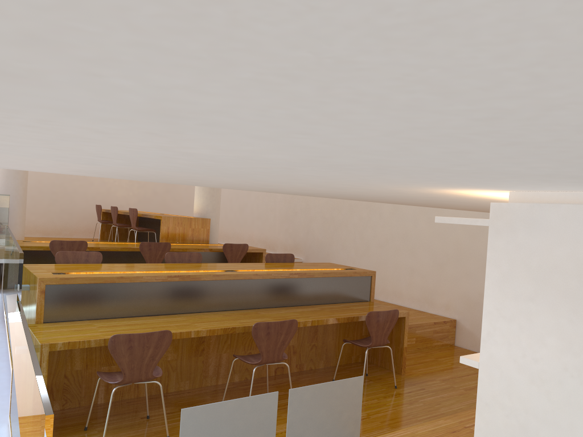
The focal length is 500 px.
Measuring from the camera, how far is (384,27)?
21cm

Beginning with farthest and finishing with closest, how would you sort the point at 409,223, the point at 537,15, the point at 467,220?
the point at 409,223
the point at 467,220
the point at 537,15

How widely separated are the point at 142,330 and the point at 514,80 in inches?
136

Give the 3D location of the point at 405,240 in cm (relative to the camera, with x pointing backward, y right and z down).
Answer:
(-679, 153, 30)

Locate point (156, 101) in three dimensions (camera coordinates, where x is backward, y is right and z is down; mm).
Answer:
(-400, -107, -93)

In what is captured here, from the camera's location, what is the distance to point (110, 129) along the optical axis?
573 mm

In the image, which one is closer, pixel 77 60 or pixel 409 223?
pixel 77 60

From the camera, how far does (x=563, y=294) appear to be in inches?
39.8

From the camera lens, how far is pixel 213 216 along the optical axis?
8.12 meters

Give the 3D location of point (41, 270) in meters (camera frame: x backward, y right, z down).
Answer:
(-3.74, -1.85, 0.39)

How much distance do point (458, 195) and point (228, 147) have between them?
3.16 feet

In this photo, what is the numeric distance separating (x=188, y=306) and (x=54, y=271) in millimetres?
1029

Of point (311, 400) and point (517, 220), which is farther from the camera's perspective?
point (311, 400)

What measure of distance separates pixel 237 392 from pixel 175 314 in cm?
80

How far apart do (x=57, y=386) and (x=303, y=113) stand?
12.1ft

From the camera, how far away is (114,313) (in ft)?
12.2

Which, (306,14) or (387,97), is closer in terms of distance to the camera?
(306,14)

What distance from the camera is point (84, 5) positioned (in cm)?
21

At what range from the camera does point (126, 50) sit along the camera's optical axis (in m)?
0.27

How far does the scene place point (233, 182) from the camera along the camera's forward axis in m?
1.58

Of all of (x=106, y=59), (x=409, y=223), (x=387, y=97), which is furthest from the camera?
(x=409, y=223)

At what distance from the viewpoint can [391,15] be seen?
200 mm

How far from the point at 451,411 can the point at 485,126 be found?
13.2ft
